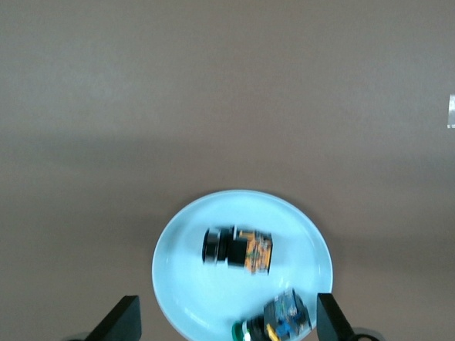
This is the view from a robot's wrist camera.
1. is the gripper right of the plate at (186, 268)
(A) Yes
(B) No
(A)
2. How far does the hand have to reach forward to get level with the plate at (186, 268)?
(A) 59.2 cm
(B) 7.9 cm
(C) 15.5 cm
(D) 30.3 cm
(C)
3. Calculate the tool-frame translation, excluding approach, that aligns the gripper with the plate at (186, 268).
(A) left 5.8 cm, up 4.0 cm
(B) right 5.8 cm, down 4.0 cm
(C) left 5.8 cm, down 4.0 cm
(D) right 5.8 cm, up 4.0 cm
(C)
